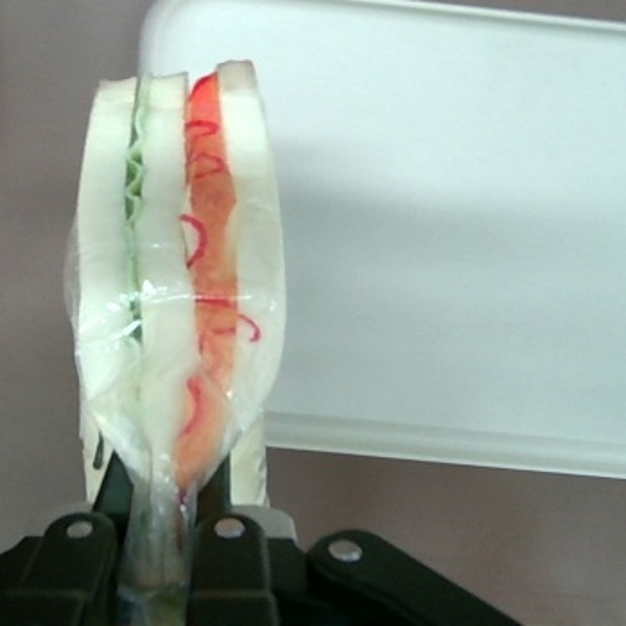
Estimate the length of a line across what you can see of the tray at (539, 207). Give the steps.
True size: about 26.9 cm
Edge pixels: (439, 459), (483, 9)
Size in pixels = sqrt((483 - 439)^2 + (459 - 9)^2) = 452 px
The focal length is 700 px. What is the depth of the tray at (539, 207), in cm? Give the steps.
Distance from the camera = focal length * true size / size in pixels = 700 * 26.9 / 452 = 41.7 cm
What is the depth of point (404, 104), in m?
0.378
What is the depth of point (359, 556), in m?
0.107
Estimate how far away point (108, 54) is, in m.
0.375
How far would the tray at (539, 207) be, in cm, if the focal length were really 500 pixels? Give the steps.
Distance from the camera = focal length * true size / size in pixels = 500 * 26.9 / 452 = 29.8 cm
